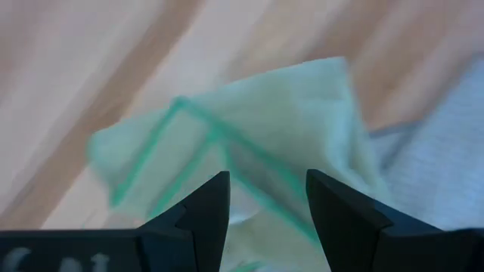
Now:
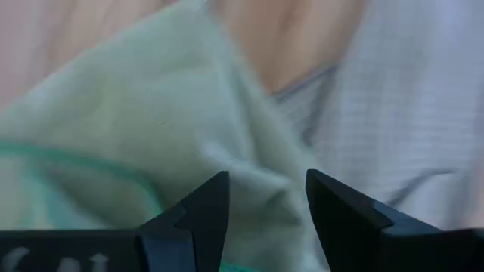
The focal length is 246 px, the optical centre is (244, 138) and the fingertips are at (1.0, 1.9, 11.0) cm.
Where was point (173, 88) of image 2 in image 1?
[313, 108]
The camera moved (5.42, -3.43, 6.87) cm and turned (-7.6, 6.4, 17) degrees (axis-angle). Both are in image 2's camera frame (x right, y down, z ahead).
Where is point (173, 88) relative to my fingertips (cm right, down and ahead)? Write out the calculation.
In image 1: (313, 108)
Lens distortion: small
With the camera's turn undone = (313, 108) rotated by (7.6, -6.4, -17) degrees = (270, 60)
Shift in x = 270 - 173 = 97 px
Pixels from centre = 270 - 244 = 26 px
Depth = (focal length × move right - pixels from centre × move ahead) / shift = (246 × 5.42 - 26 × 6.87) / 97 = (1333.32 - 178.62) / 97 = 1154.7 / 97 = 11.9 cm
Right of the camera = (x - centre x) × depth / focal length = (173 - 244) × 11.9 / 246 = -3.4 cm
Down from the camera = (y - centre y) × depth / focal length = (88 - 138) × 11.9 / 246 = -2.4 cm
From the fingertips = (right, down, depth) - fingertips = (-3.4, -2.4, 11.9) - (1.0, 1.9, 11.0) = (-4.4, -4.3, 0.9) cm
Between the fingers? no
